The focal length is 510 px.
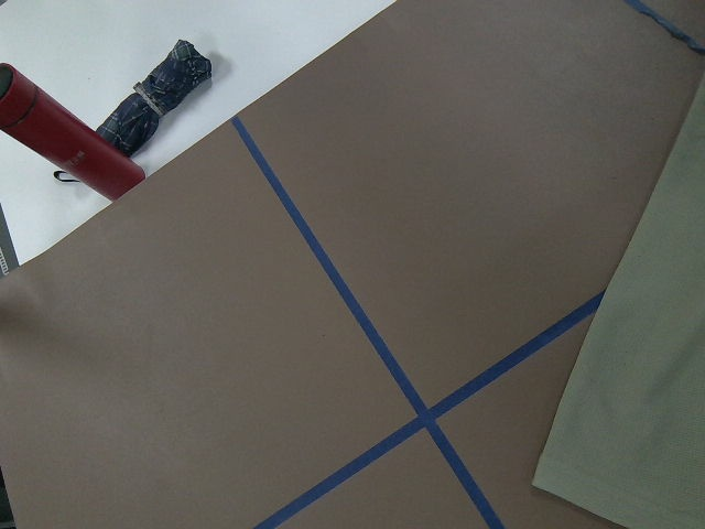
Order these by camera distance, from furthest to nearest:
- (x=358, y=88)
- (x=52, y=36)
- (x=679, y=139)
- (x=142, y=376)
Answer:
1. (x=52, y=36)
2. (x=358, y=88)
3. (x=142, y=376)
4. (x=679, y=139)

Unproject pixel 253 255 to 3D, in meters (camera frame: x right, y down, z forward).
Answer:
(-0.103, -0.013, 0.531)

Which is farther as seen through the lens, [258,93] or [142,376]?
[258,93]

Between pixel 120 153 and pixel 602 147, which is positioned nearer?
pixel 602 147

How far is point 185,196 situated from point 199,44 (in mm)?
358

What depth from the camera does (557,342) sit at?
42.5cm

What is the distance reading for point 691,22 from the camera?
487mm

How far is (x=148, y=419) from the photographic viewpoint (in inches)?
19.72

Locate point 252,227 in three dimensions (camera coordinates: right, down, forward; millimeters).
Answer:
(-106, -42, 543)

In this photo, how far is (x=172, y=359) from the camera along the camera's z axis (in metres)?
0.515

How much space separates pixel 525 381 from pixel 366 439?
14.3 centimetres

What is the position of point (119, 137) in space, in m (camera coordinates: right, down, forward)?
(-0.346, -0.193, 0.758)

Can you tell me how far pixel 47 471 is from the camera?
0.512 meters

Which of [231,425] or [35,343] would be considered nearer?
[231,425]

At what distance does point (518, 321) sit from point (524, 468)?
0.388 feet

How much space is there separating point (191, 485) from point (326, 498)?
0.428ft

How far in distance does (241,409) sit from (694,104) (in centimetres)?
49.9

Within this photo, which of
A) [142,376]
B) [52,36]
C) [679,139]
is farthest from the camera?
[52,36]

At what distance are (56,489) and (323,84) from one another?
0.505 meters

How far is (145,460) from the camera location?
0.488 metres

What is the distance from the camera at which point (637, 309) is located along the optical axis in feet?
1.366

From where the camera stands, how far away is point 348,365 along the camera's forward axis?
466 millimetres

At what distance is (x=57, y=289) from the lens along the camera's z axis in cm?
58.4
